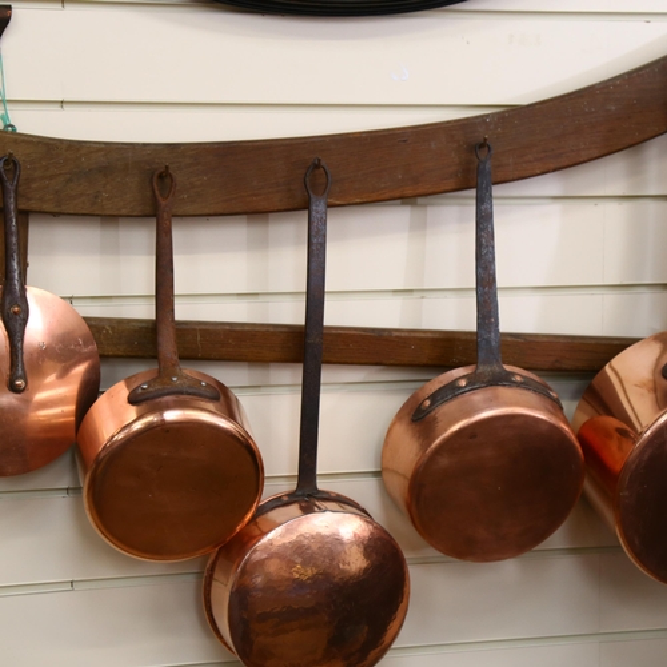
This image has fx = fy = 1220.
### Figure out the length of the long handle near <314, 331>. Give it in centimeters.
29.9

### Actual length of the cast iron handle near <484, 308>, please. Give it in centimeters.
22.7

### What's the end-to-end length of the copper pan with dents near <482, 436>? Give it in centimeters.
38.1

